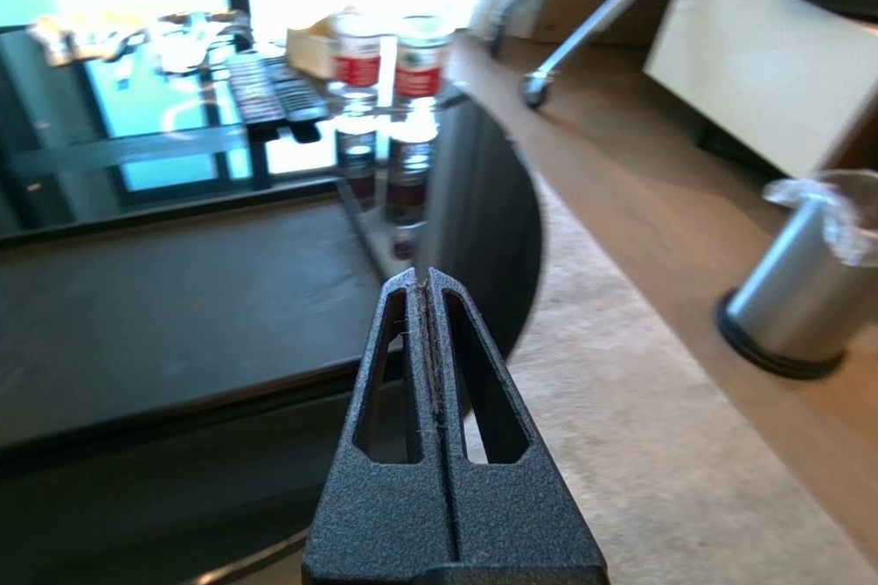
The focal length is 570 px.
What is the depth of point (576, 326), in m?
1.12
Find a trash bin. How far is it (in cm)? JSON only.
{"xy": [845, 257], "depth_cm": 81.1}
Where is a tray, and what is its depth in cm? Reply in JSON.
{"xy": [149, 316], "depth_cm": 48.1}
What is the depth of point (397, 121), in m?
0.69
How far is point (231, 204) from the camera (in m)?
0.59
